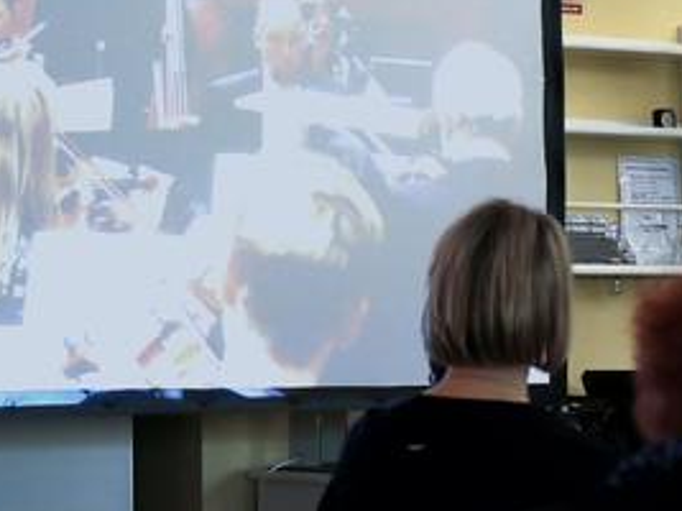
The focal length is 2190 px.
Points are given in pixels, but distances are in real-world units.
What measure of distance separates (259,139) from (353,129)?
0.26 metres

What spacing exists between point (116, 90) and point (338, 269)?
0.69 meters

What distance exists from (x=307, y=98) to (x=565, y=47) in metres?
0.96

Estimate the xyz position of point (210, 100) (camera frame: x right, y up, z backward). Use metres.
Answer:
(-0.30, 0.35, -4.97)

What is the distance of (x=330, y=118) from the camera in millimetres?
5132

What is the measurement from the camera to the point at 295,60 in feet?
16.7

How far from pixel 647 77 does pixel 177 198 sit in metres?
1.69

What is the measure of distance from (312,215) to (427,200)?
329 millimetres

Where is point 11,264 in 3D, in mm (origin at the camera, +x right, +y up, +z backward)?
(-709, -19, -4678)

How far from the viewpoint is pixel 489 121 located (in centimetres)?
539

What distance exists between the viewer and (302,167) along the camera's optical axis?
5.09 meters

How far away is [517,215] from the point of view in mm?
3064

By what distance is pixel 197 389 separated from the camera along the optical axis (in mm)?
4897

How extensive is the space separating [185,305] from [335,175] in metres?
0.51

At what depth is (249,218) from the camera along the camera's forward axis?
501 centimetres

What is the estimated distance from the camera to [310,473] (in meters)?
4.95

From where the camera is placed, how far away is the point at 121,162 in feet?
15.9

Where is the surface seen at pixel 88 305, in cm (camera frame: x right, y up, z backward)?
(-55, -11, -477)
